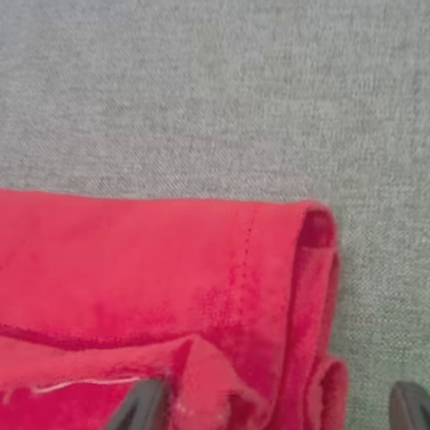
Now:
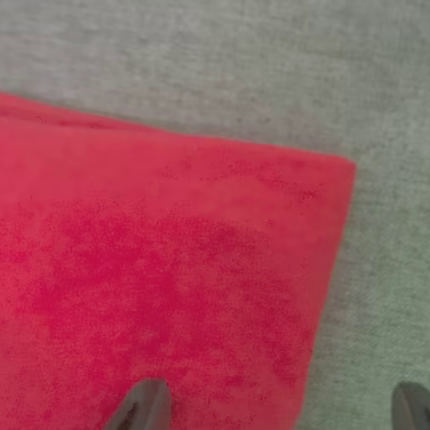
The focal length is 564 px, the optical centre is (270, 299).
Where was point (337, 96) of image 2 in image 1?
[323, 127]
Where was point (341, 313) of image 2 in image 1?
[337, 307]
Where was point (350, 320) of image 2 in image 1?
[347, 313]
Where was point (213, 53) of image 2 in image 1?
[219, 109]
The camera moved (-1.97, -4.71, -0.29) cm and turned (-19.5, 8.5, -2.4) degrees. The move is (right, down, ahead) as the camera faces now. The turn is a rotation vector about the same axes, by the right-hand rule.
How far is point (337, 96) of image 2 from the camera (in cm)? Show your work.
In image 1: (323, 127)
Lens distortion: small
With the camera's turn undone = (323, 127) rotated by (19.5, -8.5, 2.4) degrees = (253, -115)
Shift in y = -115 − 96 = -211 px
Pixels from centre = -115 − 299 = -414 px
Depth = (focal length × move down − pixels from centre × move ahead) / shift = (564 × (-4.71) − (-414) × (-0.29)) / (-211) = (-2656.44 − 120.06) / (-211) = -2776.5 / (-211) = 13.2 cm
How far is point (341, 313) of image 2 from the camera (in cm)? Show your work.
In image 1: (337, 307)
Lens distortion: small
With the camera's turn undone = (337, 307) rotated by (19.5, -8.5, 2.4) degrees = (257, 110)
Shift in y = 110 − 313 = -203 px
Pixels from centre = 110 − 299 = -189 px
Depth = (focal length × move down − pixels from centre × move ahead) / shift = (564 × (-4.71) − (-189) × (-0.29)) / (-203) = (-2656.44 − 54.81) / (-203) = -2711.25 / (-203) = 13.4 cm
